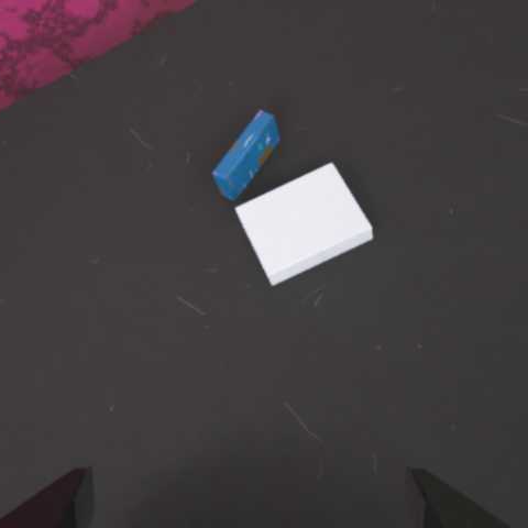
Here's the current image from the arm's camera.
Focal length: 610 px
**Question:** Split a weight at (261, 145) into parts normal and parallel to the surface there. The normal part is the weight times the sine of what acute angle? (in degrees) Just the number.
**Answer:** 0

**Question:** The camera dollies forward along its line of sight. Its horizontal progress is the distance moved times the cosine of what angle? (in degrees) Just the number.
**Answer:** 63

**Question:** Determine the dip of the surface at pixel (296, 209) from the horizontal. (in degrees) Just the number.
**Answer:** 0

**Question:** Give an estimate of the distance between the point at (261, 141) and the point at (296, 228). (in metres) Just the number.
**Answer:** 0.08

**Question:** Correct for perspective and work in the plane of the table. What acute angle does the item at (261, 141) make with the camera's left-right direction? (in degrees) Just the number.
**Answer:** 56

